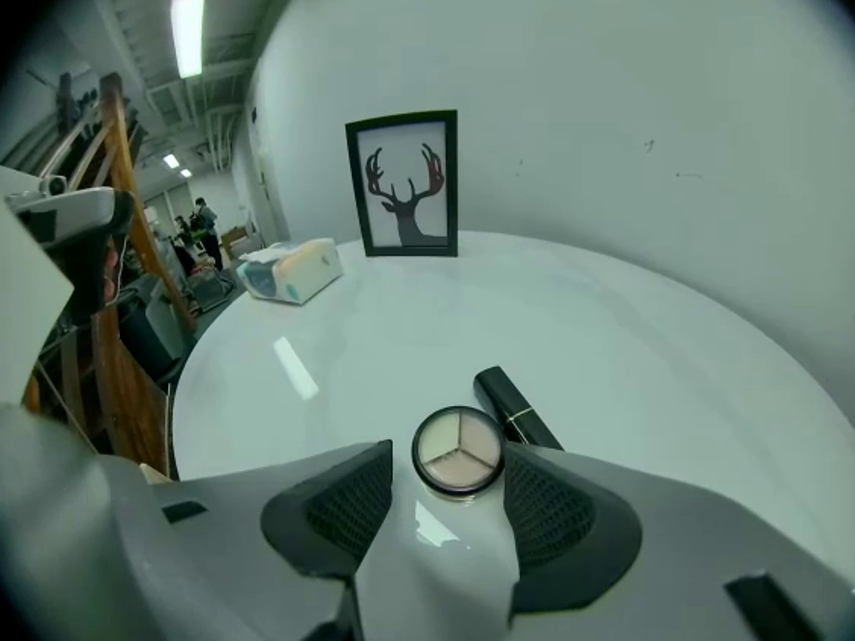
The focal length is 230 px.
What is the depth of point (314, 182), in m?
1.074
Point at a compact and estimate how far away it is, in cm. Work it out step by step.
Position in the image: (458, 452)
Edges: (457, 406), (457, 496)
Size in pixels = 496 - 406 = 90 px
Actual size ≈ 4.1 cm
Distance = focal length * actual size / size in pixels = 230 * 4.1 / 90 = 10.5 cm
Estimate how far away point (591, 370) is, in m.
0.169
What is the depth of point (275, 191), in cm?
169.7
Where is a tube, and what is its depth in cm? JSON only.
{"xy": [513, 408], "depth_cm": 12.4}
